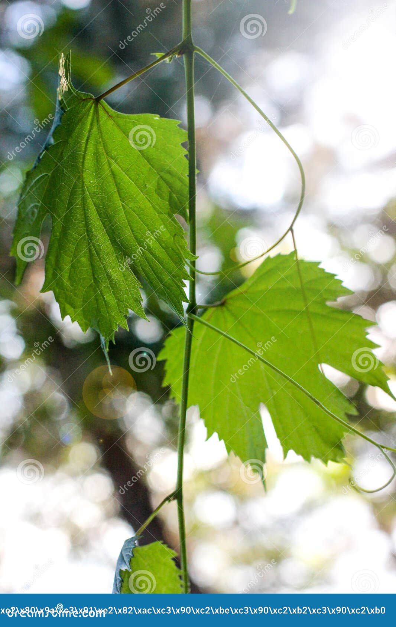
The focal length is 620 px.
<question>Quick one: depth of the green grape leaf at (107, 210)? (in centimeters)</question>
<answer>24.6 centimeters</answer>
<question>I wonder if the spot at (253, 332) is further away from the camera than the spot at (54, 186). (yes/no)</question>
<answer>yes</answer>
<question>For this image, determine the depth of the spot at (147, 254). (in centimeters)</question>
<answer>24.2 centimeters</answer>
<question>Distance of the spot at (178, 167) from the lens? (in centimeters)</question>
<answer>24.2 centimeters</answer>
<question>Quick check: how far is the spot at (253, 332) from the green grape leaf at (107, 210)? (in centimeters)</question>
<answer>10.7 centimeters</answer>
